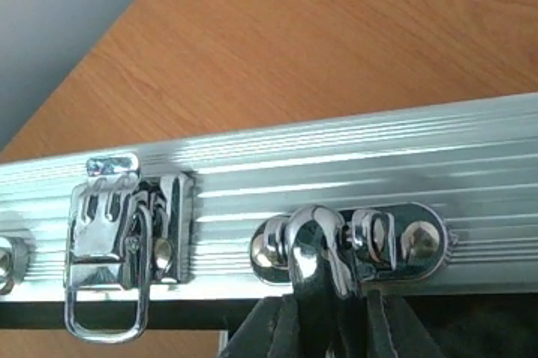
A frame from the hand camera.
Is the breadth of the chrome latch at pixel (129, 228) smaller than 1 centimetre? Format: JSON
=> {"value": false}
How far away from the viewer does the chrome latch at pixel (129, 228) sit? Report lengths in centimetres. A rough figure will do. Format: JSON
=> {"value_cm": 11}
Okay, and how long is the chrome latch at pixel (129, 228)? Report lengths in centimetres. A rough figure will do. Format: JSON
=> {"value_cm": 4}
